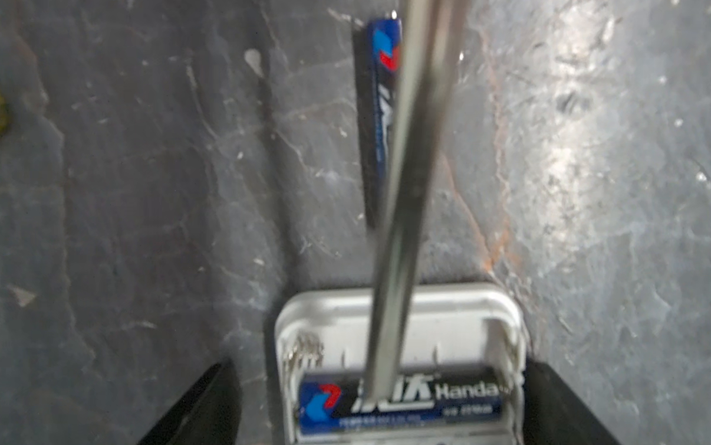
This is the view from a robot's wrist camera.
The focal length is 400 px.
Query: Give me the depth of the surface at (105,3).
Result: 7.8 centimetres
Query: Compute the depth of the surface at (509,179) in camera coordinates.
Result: 8.6 centimetres
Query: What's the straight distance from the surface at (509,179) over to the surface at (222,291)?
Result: 7.0 centimetres
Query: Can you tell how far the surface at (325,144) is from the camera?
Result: 8.5 centimetres
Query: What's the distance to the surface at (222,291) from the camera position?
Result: 9.7 centimetres
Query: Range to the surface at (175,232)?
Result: 9.3 centimetres
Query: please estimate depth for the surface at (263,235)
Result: 9.2 centimetres
